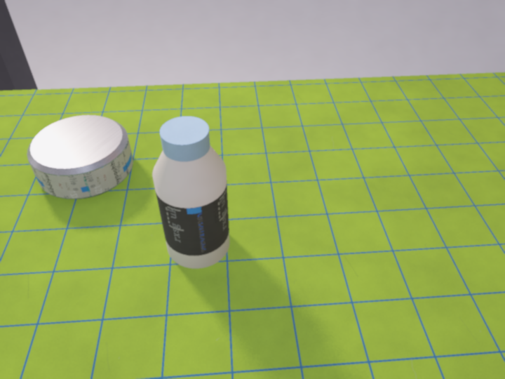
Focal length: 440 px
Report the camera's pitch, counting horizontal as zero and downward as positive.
43 degrees

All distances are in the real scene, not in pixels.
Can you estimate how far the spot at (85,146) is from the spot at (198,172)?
15.3 cm

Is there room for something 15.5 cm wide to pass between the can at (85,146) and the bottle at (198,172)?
No

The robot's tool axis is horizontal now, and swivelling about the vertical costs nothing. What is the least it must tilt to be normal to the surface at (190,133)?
90 degrees

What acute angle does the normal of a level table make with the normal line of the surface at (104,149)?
0 degrees

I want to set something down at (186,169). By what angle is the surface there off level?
62 degrees

